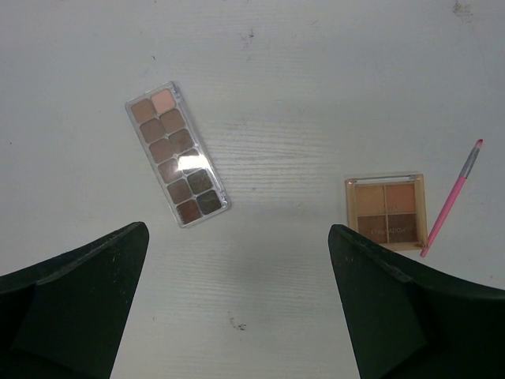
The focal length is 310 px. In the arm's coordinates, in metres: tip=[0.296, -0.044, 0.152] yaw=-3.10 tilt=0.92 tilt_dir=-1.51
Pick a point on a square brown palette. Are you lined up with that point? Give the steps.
Square brown palette: at (386, 211)
Spot straight below the gripper: (247, 219)
Gap right in the image ≈ 0.123 m
Gap up in the image ≈ 0.008 m
Image right, in the arm's axes = (cos(yaw), sin(yaw)) = (cos(-3.10), sin(-3.10)) = (-0.999, -0.042)
Image up, in the arm's axes = (-sin(yaw), cos(yaw)) = (0.042, -0.999)
Move = gap right × image right + gap up × image up = 0.123 × (-0.999, -0.042) + 0.008 × (0.042, -0.999) = (-0.123, -0.013) m
Target = tip + move = (0.296, -0.044) + (-0.123, -0.013) = (0.173, -0.057) m
Length of the move = √((-0.123)² + (-0.013)²) = 0.124 m
Lined up (within 0.02 m)? 0.124 ≥ 0.02, so no
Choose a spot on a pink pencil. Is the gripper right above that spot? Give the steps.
Pink pencil: at (451, 197)
Spot straight below the gripper: (247, 219)
Gap right in the image ≈ 0.184 m
Gap up in the image ≈ 0.020 m
Image right, in the arm's axes = (cos(yaw), sin(yaw)) = (cos(-3.10), sin(-3.10)) = (-0.999, -0.042)
Image up, in the arm's axes = (-sin(yaw), cos(yaw)) = (0.042, -0.999)
Move = gap right × image right + gap up × image up = 0.184 × (-0.999, -0.042) + 0.020 × (0.042, -0.999) = (-0.183, -0.028) m
Target = tip + move = (0.296, -0.044) + (-0.183, -0.028) = (0.113, -0.072) m
Length of the move = √((-0.183)² + (-0.028)²) = 0.185 m
Lined up (within 0.02 m)? 0.185 ≥ 0.02, so no
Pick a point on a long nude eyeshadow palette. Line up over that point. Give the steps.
Long nude eyeshadow palette: at (177, 155)
Spot straight below the gripper: (247, 219)
Gap right in the image ≈ -0.066 m
Gap up in the image ≈ 0.059 m
Image right, in the arm's axes = (cos(yaw), sin(yaw)) = (cos(-3.10), sin(-3.10)) = (-0.999, -0.042)
Image up, in the arm's axes = (-sin(yaw), cos(yaw)) = (0.042, -0.999)
Move = gap right × image right + gap up × image up = -0.066 × (-0.999, -0.042) + 0.059 × (0.042, -0.999) = (0.068, -0.056) m
Target = tip + move = (0.296, -0.044) + (0.068, -0.056) = (0.364, -0.100) m
Length of the move = √(0.068² + (-0.056)²) = 0.088 m
Lined up to begin with (within 0.02 m)? 0.088 ≥ 0.02, so no
